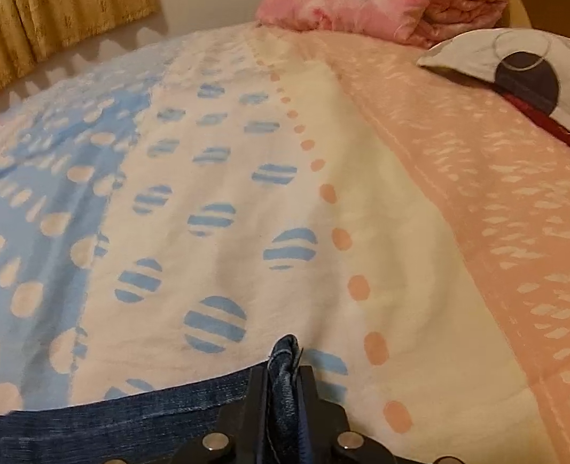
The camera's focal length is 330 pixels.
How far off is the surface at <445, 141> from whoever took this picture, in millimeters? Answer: 237mm
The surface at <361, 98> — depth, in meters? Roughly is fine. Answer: 0.30m
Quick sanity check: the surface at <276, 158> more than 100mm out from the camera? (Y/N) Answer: Y
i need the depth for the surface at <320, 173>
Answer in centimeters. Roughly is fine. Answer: 22cm
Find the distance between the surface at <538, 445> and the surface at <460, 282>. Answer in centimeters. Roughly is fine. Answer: 9cm
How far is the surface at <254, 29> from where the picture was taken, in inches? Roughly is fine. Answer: 28in
